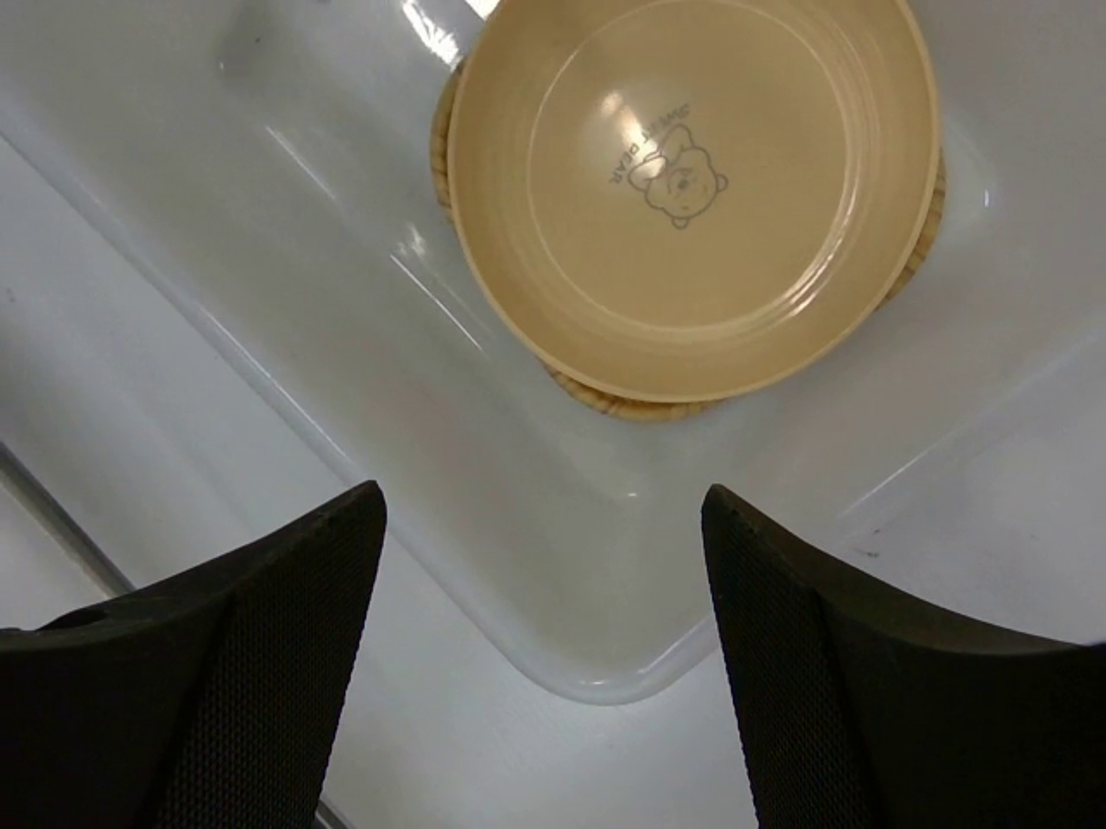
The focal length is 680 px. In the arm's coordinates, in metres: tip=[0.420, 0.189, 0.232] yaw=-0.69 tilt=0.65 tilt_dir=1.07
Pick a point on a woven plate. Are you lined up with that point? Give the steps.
Woven plate: at (631, 410)
Going straight down, the gripper lands at: (611, 366)
Gap right in the picture ≈ 0.009 m
Gap up in the picture ≈ -0.024 m
Picture right, in the arm's axes = (cos(yaw), sin(yaw)) = (cos(-0.69), sin(-0.69)) = (0.771, -0.637)
Picture up, in the arm's axes = (-sin(yaw), cos(yaw)) = (0.637, 0.771)
Move = gap right × picture right + gap up × picture up = 0.009 × (0.771, -0.637) + (-0.024) × (0.637, 0.771) = (-0.008, -0.024) m
New position = tip + move = (0.420, 0.189) + (-0.008, -0.024) = (0.412, 0.165) m
Distance to move = √((-0.008)² + (-0.024)²) = 0.025 m
Lined up (within 0.02 m)? 0.025 ≥ 0.02, so no
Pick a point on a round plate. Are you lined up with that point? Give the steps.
Round plate: at (693, 180)
Going straight down, the gripper lands at: (611, 366)
Gap right in the picture ≈ 0.034 m
Gap up in the picture ≈ 0.083 m
Picture right, in the arm's axes = (cos(yaw), sin(yaw)) = (cos(-0.69), sin(-0.69)) = (0.771, -0.637)
Picture up, in the arm's axes = (-sin(yaw), cos(yaw)) = (0.637, 0.771)
Move = gap right × picture right + gap up × picture up = 0.034 × (0.771, -0.637) + 0.083 × (0.637, 0.771) = (0.079, 0.042) m
New position = tip + move = (0.420, 0.189) + (0.079, 0.042) = (0.499, 0.231) m
Distance to move = √(0.079² + 0.042²) = 0.089 m
Lined up (within 0.02 m)? 0.089 ≥ 0.02, so no
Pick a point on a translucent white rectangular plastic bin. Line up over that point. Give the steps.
Translucent white rectangular plastic bin: at (239, 142)
Going straight down, the gripper lands at: (611, 366)
Gap right in the picture ≈ -0.193 m
Gap up in the picture ≈ 0.107 m
Picture right, in the arm's axes = (cos(yaw), sin(yaw)) = (cos(-0.69), sin(-0.69)) = (0.771, -0.637)
Picture up, in the arm's axes = (-sin(yaw), cos(yaw)) = (0.637, 0.771)
Move = gap right × picture right + gap up × picture up = -0.193 × (0.771, -0.637) + 0.107 × (0.637, 0.771) = (-0.081, 0.205) m
New position = tip + move = (0.420, 0.189) + (-0.081, 0.205) = (0.339, 0.394) m
Distance to move = √((-0.081)² + 0.205²) = 0.220 m
Lined up before moving (within 0.02 m)? 0.220 ≥ 0.02, so no
